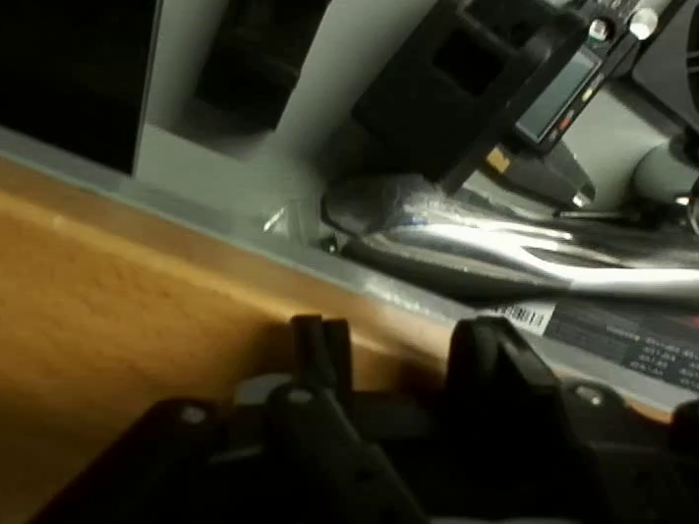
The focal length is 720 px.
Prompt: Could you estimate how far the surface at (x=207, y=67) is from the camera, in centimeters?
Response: Roughly 27.1 cm.

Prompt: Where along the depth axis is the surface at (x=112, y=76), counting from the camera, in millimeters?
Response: 270 mm from the camera.

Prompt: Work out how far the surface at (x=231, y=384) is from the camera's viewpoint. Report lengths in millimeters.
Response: Depth: 181 mm.

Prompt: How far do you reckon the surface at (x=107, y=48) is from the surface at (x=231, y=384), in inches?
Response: About 6.1 in.

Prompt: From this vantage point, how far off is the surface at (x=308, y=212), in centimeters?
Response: Approximately 31.9 cm.

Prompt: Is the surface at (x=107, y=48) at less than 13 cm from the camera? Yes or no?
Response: no

